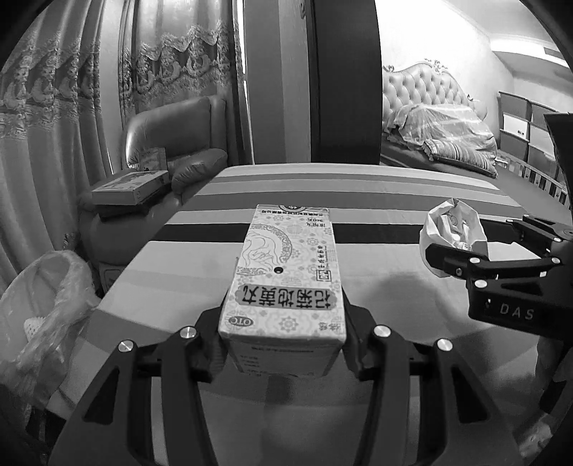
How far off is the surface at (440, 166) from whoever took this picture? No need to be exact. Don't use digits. One hundred eight centimetres
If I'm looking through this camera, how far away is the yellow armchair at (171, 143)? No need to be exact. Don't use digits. One hundred twenty-four centimetres
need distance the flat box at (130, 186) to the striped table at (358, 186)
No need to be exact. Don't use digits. Ninety-six centimetres
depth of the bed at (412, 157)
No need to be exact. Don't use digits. One hundred thirty centimetres
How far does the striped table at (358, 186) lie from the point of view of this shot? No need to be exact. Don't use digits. Thirty-nine centimetres
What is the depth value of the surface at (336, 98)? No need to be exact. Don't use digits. Sixty-four centimetres
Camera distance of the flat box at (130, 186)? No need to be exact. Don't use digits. Eighty-one centimetres
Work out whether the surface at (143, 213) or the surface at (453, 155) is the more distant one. The surface at (453, 155)
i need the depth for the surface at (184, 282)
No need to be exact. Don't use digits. Twenty-one centimetres
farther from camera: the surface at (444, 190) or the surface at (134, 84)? The surface at (134, 84)
